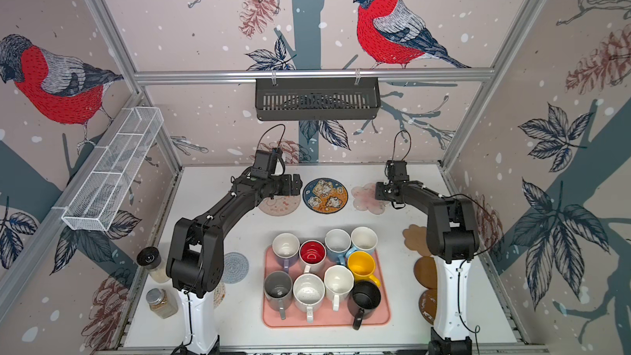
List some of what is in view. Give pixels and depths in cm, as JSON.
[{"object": "pink serving tray", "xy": [352, 292], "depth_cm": 78.0}, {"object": "blue cartoon round coaster", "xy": [327, 195], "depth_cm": 113.1}, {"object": "lavender mug", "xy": [286, 246], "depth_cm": 94.7}, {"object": "red interior white mug", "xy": [312, 254], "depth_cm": 93.8}, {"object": "white blue mug", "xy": [364, 239], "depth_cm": 92.6}, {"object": "silver lid spice jar", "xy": [160, 302], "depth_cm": 76.4}]
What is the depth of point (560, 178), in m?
0.708
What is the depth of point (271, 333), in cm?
81.2
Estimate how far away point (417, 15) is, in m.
0.840
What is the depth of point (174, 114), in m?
1.084
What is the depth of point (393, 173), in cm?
91.2
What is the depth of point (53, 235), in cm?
60.6
